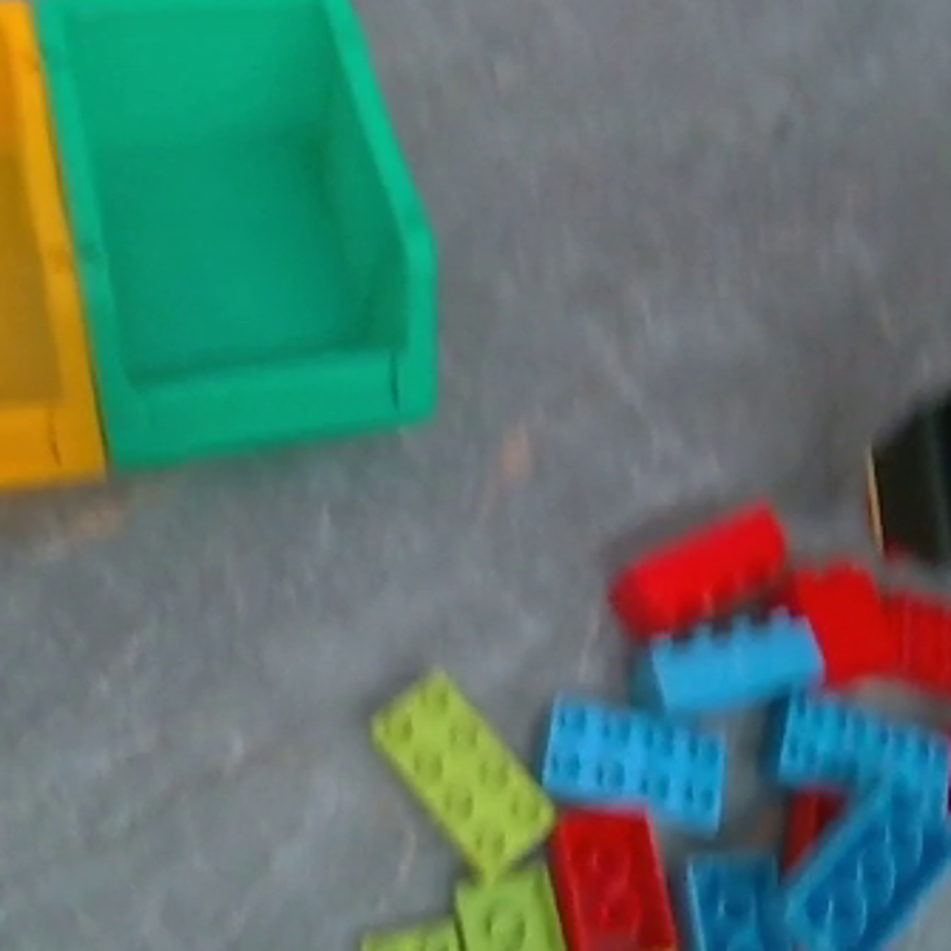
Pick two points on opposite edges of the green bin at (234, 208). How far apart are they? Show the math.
Physical size: about 12.1 cm
Edges: (74, 233), (410, 177)
Apparent size = sqrt((410 - 74)^2 + (233 - 177)^2) = 341 px
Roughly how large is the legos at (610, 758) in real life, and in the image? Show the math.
Physical size: about 6.6 cm
Edges: (543, 742), (725, 786)
Apparent size = sqrt((725 - 543)^2 + (786 - 742)^2) = 187 px
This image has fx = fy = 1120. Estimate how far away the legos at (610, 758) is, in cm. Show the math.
Depth = focal length * physical size / apparent size = 1120 * 6.6 / 187 = 39.5 cm
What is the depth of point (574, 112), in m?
0.54
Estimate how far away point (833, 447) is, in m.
0.48
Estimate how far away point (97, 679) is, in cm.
39.1
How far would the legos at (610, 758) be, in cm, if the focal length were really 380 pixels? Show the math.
Depth = focal length * physical size / apparent size = 380 * 6.6 / 187 = 13.4 cm
